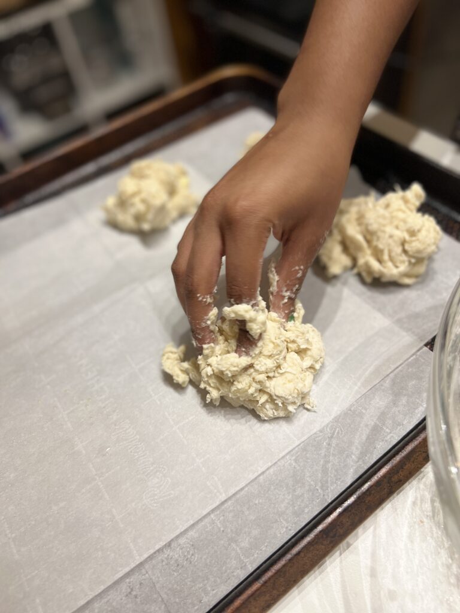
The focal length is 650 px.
> Check whether the width of the lumpy dough at (257,369) is under 20 cm. Return a boolean.
true
